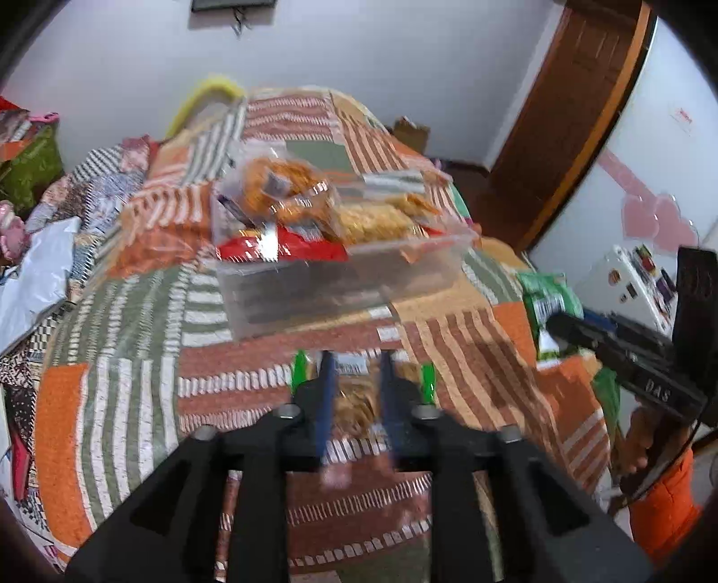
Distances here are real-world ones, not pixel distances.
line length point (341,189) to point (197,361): 28.5 cm
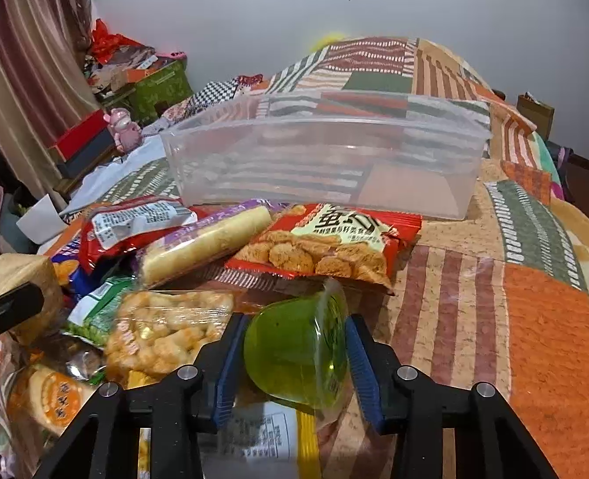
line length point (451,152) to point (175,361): 20.5 cm
